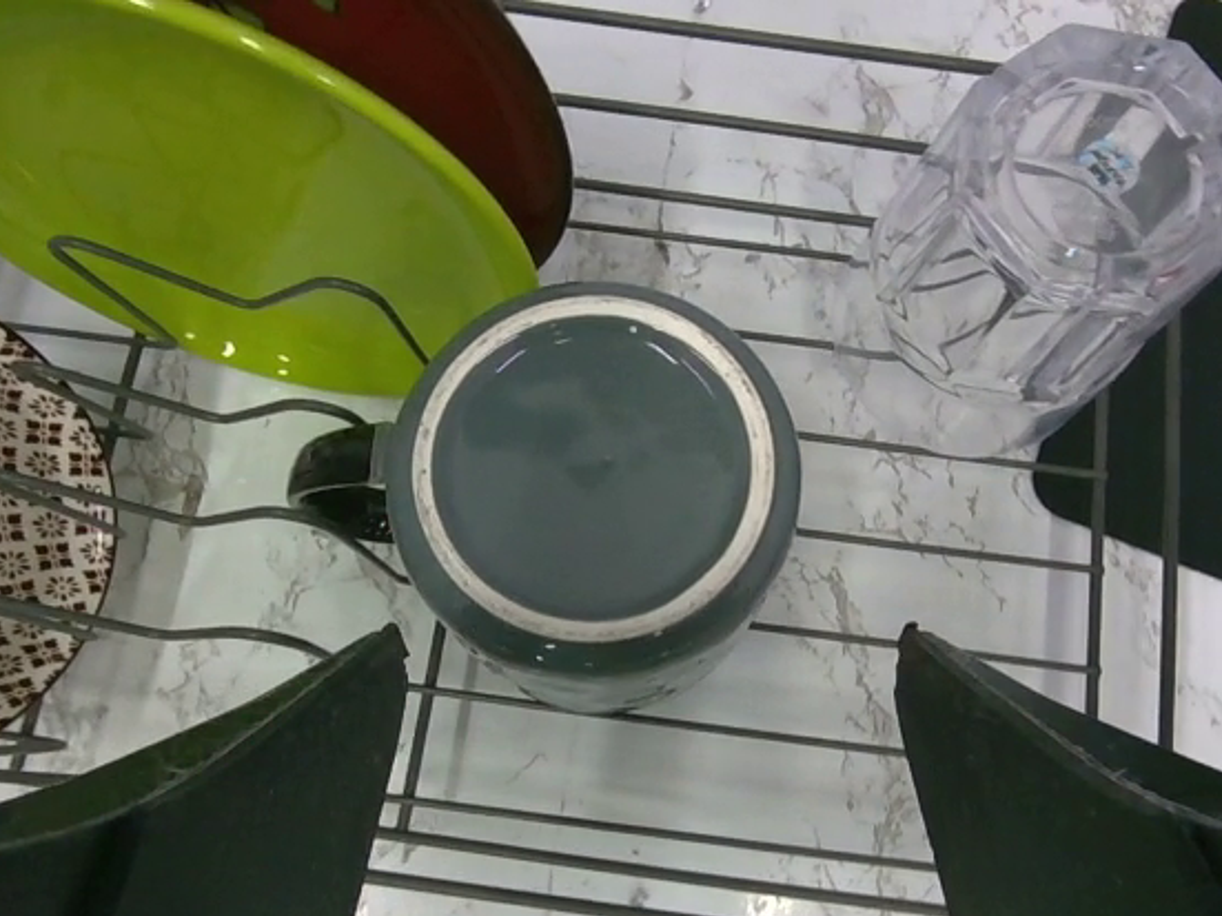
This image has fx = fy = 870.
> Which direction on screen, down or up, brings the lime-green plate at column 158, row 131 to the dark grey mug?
down
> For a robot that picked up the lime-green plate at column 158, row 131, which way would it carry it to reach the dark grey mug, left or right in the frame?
right
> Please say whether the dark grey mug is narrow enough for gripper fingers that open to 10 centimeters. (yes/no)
yes
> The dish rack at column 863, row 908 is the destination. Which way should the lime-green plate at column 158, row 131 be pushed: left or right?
right
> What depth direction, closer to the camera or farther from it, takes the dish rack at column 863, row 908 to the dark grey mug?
closer
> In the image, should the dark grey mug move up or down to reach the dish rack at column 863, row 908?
down
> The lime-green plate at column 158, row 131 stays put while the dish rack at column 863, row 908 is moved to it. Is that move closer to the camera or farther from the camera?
closer
